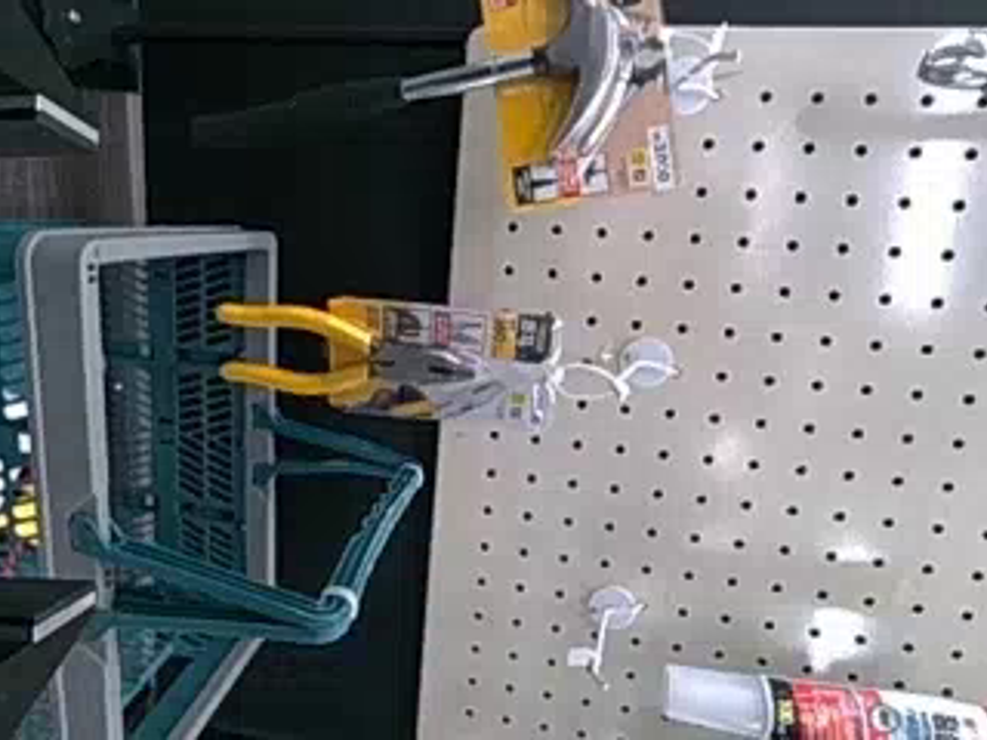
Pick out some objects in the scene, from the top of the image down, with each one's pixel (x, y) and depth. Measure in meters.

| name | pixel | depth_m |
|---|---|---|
| shiny metal tool | [609, 60] | 0.331 |
| white pegboard hook | [692, 87] | 0.404 |
| white pegboard hook | [646, 362] | 0.441 |
| yellow handled pliers | [414, 365] | 0.386 |
| white pegboard hook | [612, 608] | 0.477 |

